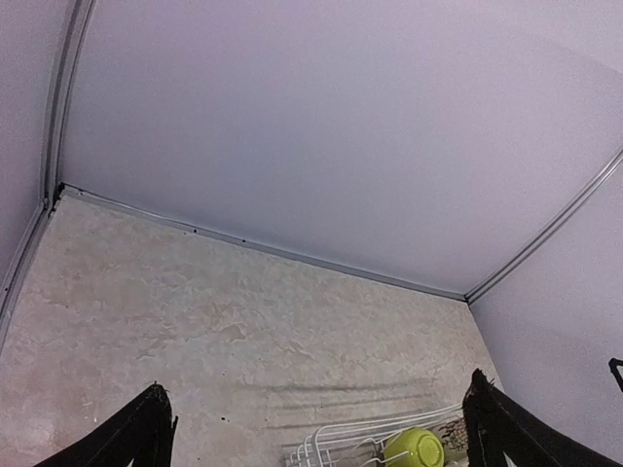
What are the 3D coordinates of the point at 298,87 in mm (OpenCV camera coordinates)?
(-21, -220, 482)

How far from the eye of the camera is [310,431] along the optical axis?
0.46m

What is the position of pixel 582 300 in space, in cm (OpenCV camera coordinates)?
(75.2, 18.3, 73.9)

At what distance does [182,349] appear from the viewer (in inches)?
17.60

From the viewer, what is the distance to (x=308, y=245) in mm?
748

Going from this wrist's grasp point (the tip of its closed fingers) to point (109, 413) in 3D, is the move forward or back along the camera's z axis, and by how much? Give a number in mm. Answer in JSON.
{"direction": "forward", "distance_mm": 233}

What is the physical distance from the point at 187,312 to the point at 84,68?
1.314ft

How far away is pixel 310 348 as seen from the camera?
0.57 meters

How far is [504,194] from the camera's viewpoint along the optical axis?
2.438 ft

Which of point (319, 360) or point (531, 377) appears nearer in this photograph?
point (319, 360)

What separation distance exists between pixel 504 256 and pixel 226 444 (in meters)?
0.93

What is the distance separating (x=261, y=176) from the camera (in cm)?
59.3

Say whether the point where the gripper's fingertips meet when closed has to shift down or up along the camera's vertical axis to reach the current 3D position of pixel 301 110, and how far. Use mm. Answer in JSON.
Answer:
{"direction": "up", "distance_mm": 244}

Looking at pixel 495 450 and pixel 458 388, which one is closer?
pixel 495 450

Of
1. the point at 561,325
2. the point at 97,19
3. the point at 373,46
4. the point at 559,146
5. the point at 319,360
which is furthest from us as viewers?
the point at 561,325

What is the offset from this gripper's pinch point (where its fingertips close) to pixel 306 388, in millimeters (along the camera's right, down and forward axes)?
(-11, 196, 419)

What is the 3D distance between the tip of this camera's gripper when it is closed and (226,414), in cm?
39.2

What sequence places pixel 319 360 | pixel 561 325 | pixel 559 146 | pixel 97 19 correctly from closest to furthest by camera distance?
pixel 97 19 → pixel 319 360 → pixel 559 146 → pixel 561 325

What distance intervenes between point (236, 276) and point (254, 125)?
262 millimetres

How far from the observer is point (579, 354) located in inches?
27.51

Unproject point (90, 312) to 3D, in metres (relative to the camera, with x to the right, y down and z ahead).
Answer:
(-0.307, 0.108, 0.399)

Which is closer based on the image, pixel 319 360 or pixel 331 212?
pixel 319 360

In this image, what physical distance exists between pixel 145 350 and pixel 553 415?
100.7 centimetres

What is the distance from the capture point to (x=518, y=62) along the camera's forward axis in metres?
0.49

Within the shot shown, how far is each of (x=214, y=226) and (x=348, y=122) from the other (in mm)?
324

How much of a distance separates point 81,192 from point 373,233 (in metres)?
0.61

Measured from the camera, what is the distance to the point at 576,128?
2.037ft
